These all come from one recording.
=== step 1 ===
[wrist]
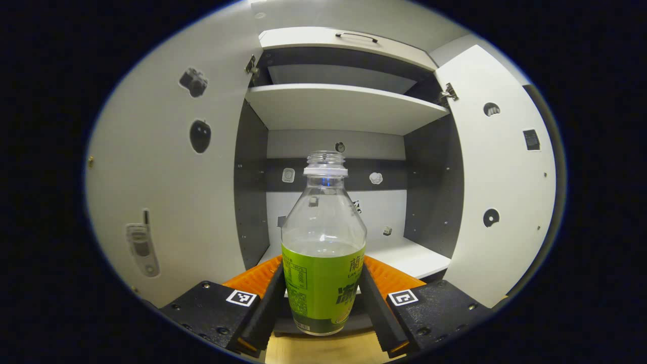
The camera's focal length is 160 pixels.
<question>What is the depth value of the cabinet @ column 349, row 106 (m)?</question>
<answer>0.344</answer>
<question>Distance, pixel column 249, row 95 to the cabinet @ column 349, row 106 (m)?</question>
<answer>0.230</answer>
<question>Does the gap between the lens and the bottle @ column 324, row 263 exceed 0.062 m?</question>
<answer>Yes.</answer>
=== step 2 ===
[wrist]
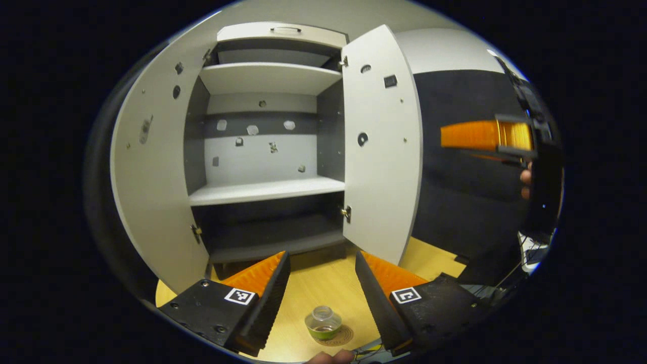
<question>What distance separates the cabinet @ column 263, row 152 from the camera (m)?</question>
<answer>0.622</answer>
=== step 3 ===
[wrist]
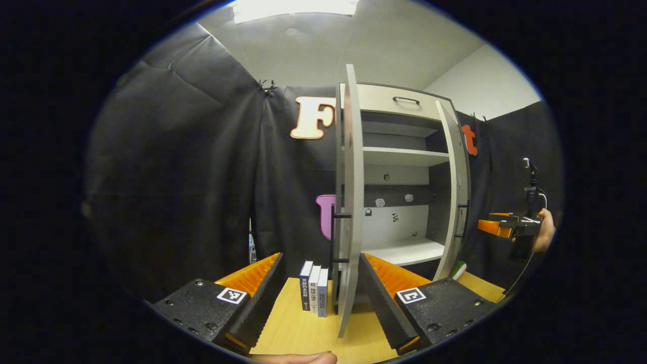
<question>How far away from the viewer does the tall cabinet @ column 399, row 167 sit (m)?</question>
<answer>0.736</answer>
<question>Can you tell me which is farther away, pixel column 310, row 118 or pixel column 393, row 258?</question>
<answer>pixel column 310, row 118</answer>
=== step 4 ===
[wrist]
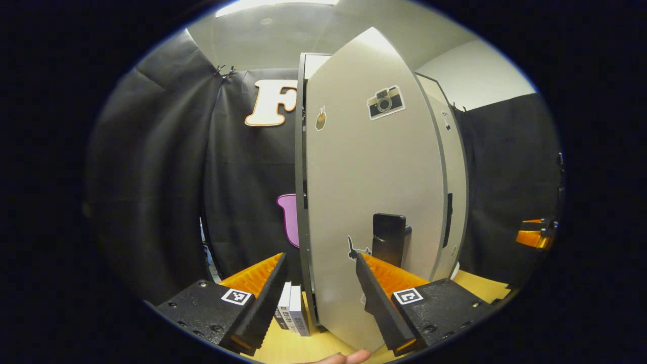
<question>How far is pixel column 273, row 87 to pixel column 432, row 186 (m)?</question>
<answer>0.764</answer>
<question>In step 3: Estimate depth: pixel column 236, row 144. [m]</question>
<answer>0.566</answer>
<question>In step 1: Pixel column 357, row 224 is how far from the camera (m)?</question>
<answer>0.105</answer>
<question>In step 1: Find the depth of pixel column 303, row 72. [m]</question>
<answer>0.373</answer>
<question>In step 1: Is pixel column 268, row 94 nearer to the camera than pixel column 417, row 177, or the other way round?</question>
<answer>pixel column 268, row 94</answer>
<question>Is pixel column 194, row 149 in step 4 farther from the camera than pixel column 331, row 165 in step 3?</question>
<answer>No.</answer>
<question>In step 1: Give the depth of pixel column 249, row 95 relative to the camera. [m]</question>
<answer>0.263</answer>
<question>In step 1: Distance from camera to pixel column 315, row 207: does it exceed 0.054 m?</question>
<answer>Yes.</answer>
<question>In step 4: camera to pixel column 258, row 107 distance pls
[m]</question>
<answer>0.581</answer>
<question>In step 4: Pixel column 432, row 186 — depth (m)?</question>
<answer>0.117</answer>
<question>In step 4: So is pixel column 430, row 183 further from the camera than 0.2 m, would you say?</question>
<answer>No.</answer>
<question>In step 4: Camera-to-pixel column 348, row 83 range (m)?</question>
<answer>0.203</answer>
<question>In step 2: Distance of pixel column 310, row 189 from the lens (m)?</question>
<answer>0.445</answer>
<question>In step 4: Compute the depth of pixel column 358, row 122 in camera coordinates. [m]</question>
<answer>0.194</answer>
